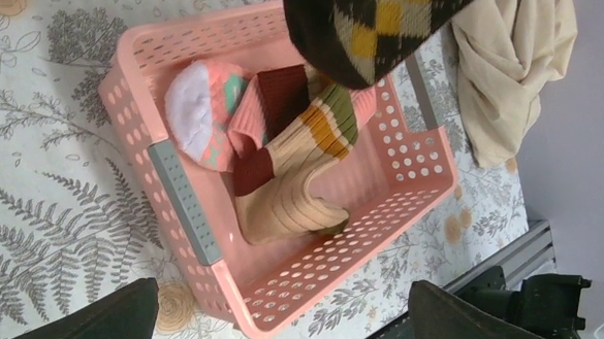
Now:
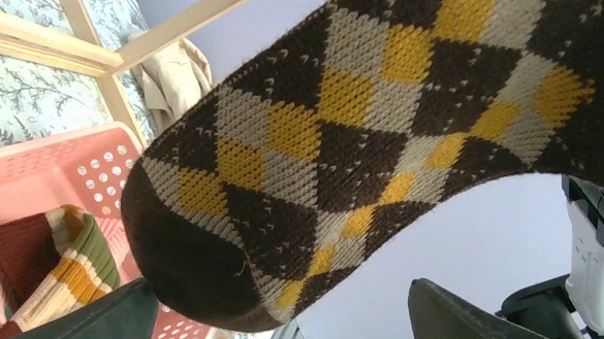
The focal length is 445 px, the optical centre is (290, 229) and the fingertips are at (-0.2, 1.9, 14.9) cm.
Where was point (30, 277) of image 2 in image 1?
[285, 117]
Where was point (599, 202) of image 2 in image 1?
out of view
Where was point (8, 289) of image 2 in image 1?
[269, 124]
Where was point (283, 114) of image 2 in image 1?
out of view
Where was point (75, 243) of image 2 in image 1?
[322, 94]
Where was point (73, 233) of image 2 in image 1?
[323, 86]
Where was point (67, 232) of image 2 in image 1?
[320, 85]
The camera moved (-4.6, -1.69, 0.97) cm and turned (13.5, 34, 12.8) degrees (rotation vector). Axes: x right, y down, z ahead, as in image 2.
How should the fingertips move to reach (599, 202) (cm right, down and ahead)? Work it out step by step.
Same point in image 1: out of view, so can't triangulate
Depth by eye ≈ 29.5 cm
Right of the camera ≈ 20.8 cm
Down from the camera ≈ -1.8 cm
From the fingertips = (right, down, depth) − fingertips = (20.8, -1.8, 29.5) − (-0.2, 1.9, 14.9) = (21.0, -3.7, 14.6) cm
Is that point where the fingertips would close? no
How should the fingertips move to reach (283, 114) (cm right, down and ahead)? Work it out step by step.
Same point in image 1: out of view, so can't triangulate
Depth by eye ≈ 10.3 cm
Right of the camera = (x − centre x) × depth / focal length = (283 − 290) × 10.3 / 445 = -0.2 cm
Down from the camera = (y − centre y) × depth / focal length = (114 − 229) × 10.3 / 445 = -2.7 cm
From the fingertips = (right, down, depth) − fingertips = (-0.2, -2.7, 10.3) − (-0.2, 1.9, 14.9) = (0.0, -4.6, -4.6) cm
Is that point where the fingertips would close? no
